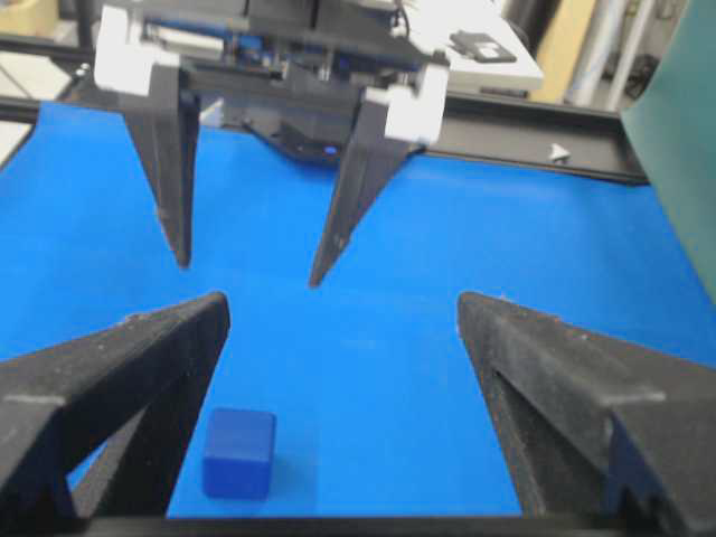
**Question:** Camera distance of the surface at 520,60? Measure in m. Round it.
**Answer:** Approximately 1.13 m

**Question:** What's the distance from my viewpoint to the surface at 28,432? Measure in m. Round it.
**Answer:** Approximately 0.08 m

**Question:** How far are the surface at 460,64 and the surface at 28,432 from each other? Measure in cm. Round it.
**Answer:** Approximately 108 cm

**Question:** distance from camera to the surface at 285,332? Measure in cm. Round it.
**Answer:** Approximately 56 cm

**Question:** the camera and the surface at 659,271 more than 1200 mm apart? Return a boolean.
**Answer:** False

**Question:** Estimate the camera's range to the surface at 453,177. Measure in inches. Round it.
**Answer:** Approximately 30 in

